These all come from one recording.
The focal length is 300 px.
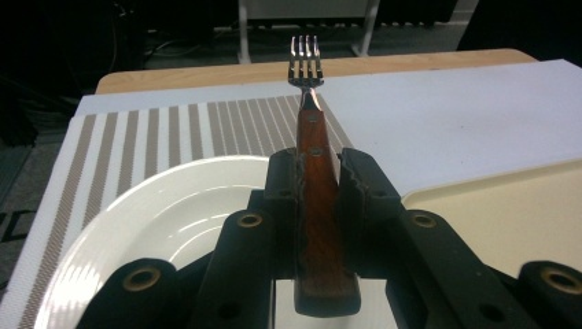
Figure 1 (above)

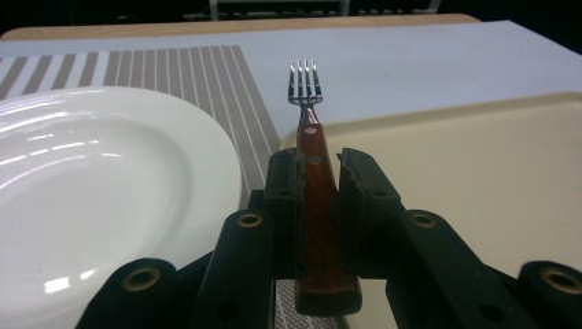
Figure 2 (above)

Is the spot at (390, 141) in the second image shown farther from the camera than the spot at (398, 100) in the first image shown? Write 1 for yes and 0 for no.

0

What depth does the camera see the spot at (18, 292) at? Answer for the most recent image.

15.2 cm

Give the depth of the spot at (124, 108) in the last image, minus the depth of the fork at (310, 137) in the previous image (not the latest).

8.1 cm

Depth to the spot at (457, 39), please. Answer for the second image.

45.1 cm

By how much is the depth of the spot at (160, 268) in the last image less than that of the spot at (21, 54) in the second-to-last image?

99.1 cm

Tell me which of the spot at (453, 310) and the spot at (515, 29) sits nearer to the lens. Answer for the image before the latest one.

the spot at (453, 310)

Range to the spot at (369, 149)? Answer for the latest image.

25.5 cm

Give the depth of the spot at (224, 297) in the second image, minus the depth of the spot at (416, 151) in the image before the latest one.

-28.3 cm

